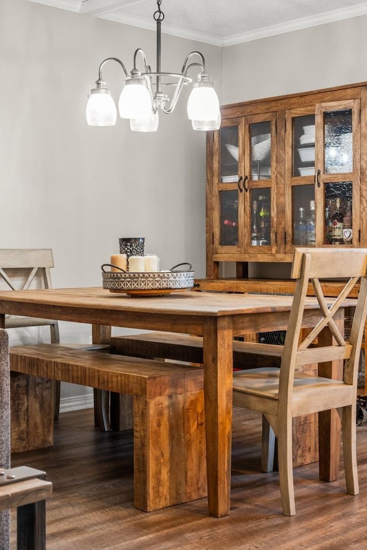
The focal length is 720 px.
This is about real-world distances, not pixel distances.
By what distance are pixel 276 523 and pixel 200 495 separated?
386mm

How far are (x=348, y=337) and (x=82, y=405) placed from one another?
5.60ft

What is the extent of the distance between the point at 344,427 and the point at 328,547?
22.8 inches

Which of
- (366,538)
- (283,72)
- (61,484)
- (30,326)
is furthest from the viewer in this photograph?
(283,72)

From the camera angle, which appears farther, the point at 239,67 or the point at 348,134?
the point at 239,67

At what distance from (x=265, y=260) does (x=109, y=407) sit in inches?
57.7

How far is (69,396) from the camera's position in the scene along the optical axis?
453 cm

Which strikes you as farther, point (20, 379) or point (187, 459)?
point (20, 379)

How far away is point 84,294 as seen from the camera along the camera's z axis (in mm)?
3377

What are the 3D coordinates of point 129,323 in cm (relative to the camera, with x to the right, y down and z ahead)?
(-21, 19, 277)

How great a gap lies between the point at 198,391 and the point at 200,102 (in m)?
1.26

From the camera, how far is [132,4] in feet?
14.4

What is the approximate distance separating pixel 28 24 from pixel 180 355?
7.32 ft

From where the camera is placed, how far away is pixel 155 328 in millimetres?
2672

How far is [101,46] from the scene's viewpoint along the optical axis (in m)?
4.66

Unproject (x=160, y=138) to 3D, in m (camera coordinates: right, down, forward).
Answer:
(-0.16, -0.96, 5.07)

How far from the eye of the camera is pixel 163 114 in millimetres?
5082

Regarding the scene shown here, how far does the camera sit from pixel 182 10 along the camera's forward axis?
469 cm

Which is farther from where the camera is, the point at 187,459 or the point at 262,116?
the point at 262,116

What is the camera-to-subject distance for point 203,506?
2680mm

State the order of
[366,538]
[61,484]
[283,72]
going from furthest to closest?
[283,72] → [61,484] → [366,538]

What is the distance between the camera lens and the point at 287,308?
2658mm

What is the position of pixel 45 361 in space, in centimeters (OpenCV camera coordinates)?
(-60, 38, 315)
